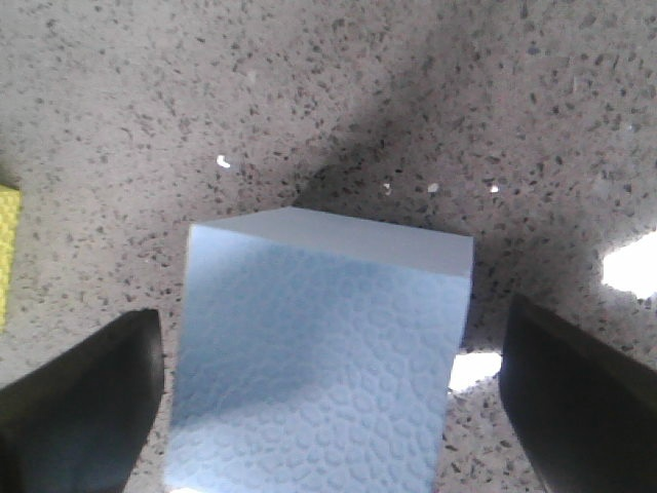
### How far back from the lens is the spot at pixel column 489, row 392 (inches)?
6.0 in.

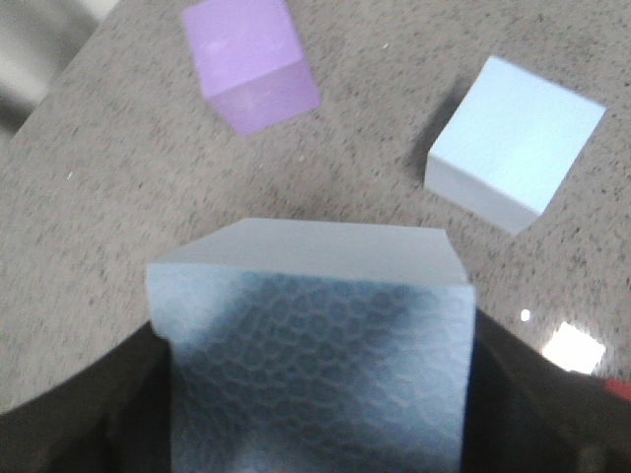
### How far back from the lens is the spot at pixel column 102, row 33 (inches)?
14.5 in.

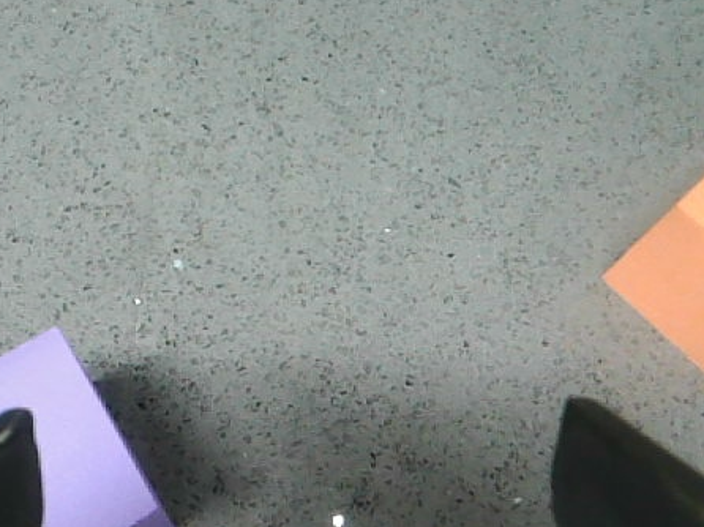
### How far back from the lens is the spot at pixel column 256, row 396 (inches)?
10.9 in.

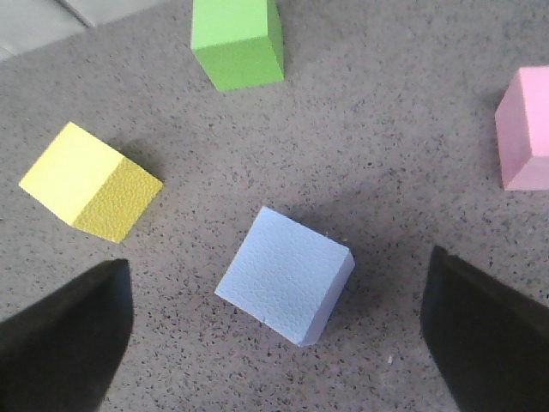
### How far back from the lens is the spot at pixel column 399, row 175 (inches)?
12.1 in.

